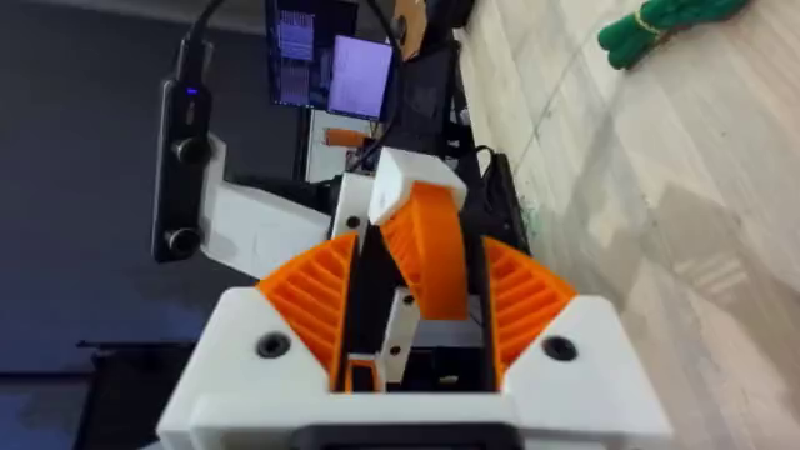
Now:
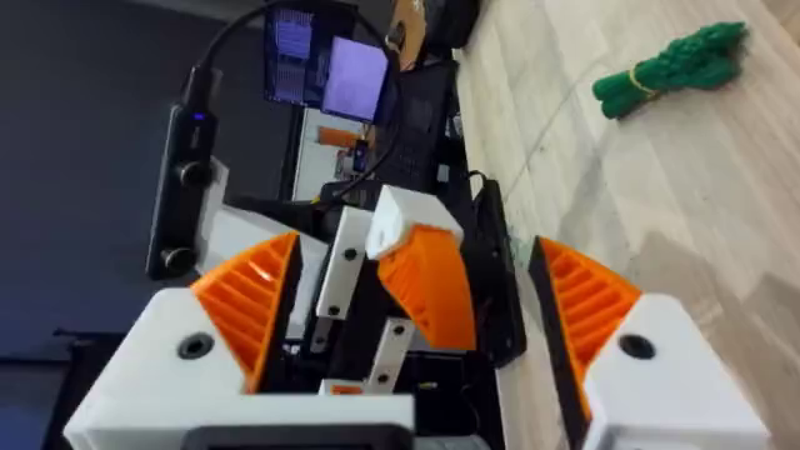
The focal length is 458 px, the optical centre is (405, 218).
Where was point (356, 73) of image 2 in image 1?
[360, 71]
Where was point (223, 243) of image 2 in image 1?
[226, 222]
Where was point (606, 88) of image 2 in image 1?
[612, 34]
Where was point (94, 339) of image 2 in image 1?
[115, 349]
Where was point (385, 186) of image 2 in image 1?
[385, 148]
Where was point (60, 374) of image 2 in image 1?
[85, 386]
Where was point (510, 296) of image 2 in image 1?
hidden
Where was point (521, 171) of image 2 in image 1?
[530, 141]
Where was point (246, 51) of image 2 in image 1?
[251, 59]
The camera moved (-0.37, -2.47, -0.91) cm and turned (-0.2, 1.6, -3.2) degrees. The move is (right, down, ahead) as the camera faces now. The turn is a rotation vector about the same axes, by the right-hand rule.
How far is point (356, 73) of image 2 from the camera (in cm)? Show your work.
In image 1: (360, 71)
Lens distortion: small
Corrected for the turn = (360, 71) rotated by (0.2, -1.6, 3.2) degrees = (355, 66)
Disparity in y = 66 - 73 = -7 px, too small to triangulate
Depth ≈ 176.3 cm
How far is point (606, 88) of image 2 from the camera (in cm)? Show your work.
In image 1: (612, 34)
Lens distortion: small
Corrected for the turn = (612, 34) rotated by (0.2, -1.6, 3.2) degrees = (607, 46)
Disparity in y = 46 - 88 = -42 px
Pixels from centre = 46 - 218 = -172 px
Depth = (focal length * move down - pixels from centre * move ahead) / disparity = (458 * (-2.47) - (-172) * (-0.91)) / (-42) = (-1131.26 - 156.52) / (-42) = -1287.78 / (-42) = 30.7 cm
